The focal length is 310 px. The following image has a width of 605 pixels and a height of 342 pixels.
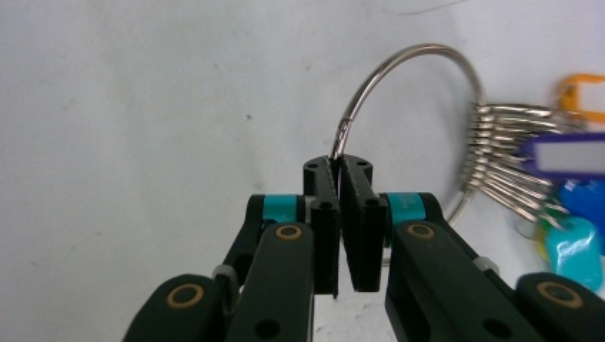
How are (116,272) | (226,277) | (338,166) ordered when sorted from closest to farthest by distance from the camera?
(226,277) < (338,166) < (116,272)

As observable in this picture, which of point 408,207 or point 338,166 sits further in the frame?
point 338,166

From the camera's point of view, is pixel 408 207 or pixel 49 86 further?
pixel 49 86

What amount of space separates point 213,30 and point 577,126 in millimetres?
170

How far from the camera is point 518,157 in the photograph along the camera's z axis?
0.449ft

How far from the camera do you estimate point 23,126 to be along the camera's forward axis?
13.9 cm

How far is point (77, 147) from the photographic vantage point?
0.461ft

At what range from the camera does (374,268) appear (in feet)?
0.27

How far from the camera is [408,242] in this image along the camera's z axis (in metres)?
0.07

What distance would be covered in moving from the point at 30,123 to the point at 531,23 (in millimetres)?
228

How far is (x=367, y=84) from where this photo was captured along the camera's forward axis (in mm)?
139

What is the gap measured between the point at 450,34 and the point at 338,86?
0.05 m

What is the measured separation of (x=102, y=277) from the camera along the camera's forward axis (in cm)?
14.9

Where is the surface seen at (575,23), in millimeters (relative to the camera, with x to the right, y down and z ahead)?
(121, -65, 137)

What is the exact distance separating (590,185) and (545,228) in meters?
0.03

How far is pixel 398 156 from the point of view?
143 mm

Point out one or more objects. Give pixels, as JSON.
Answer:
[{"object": "key ring", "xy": [398, 79]}]

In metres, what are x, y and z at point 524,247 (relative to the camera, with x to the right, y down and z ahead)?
(0.109, 0.038, 0.151)
